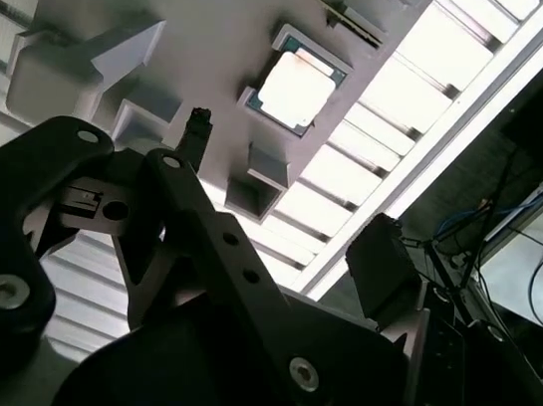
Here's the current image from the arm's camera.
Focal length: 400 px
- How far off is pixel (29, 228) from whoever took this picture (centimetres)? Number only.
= 7.4
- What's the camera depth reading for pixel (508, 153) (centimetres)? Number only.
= 125.4
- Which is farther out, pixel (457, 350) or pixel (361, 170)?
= pixel (361, 170)
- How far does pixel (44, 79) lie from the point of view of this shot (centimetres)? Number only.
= 14.2
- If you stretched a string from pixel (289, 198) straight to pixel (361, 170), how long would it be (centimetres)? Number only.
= 6.4
